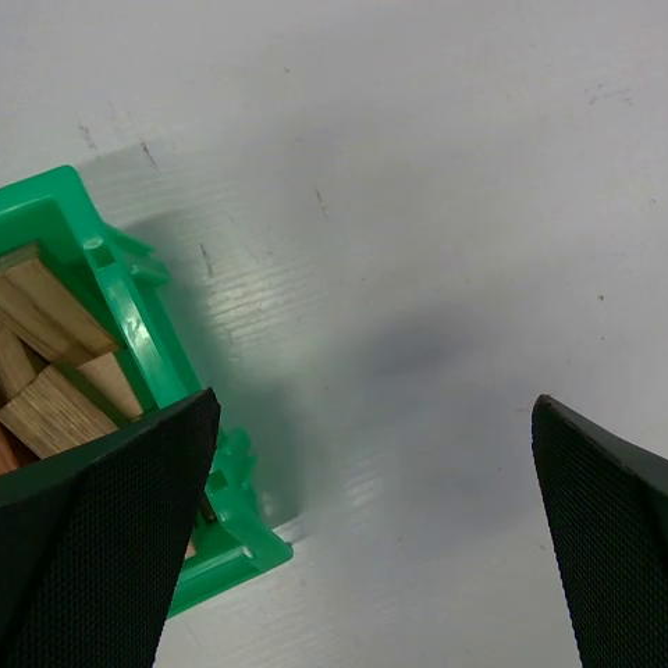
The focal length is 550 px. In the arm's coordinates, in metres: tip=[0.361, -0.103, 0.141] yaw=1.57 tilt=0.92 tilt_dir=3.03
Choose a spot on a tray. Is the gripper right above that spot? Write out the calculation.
Tray: at (137, 322)
Where the gripper would land: (344, 378)
Gap right in the picture: about -0.080 m
Gap up in the picture: about 0.024 m
Picture right, in the arm's axes = (cos(yaw), sin(yaw)) = (cos(1.57), sin(1.57)) = (0.001, 1.000)
Picture up, in the arm's axes = (-sin(yaw), cos(yaw)) = (-1.000, 0.001)
Move = gap right * picture right + gap up * picture up = -0.080 * (0.001, 1.000) + 0.024 * (-1.000, 0.001) = (-0.024, -0.080) m
New position = tip + move = (0.361, -0.103) + (-0.024, -0.080) = (0.337, -0.183) m
Distance to move = sqrt((-0.024)^2 + (-0.080)^2) = 0.084 m
Lined up (within 0.02 m)? 0.084 >= 0.02, so no
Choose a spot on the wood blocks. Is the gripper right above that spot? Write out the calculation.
Wood blocks: at (57, 415)
Where the gripper would land: (344, 378)
Gap right in the picture: about -0.117 m
Gap up in the picture: about -0.013 m
Picture right, in the arm's axes = (cos(yaw), sin(yaw)) = (cos(1.57), sin(1.57)) = (0.001, 1.000)
Picture up, in the arm's axes = (-sin(yaw), cos(yaw)) = (-1.000, 0.001)
Move = gap right * picture right + gap up * picture up = -0.117 * (0.001, 1.000) + (-0.013) * (-1.000, 0.001) = (0.013, -0.117) m
New position = tip + move = (0.361, -0.103) + (0.013, -0.117) = (0.374, -0.220) m
Distance to move = sqrt(0.013^2 + (-0.117)^2) = 0.118 m
Lined up (within 0.02 m)? 0.118 >= 0.02, so no
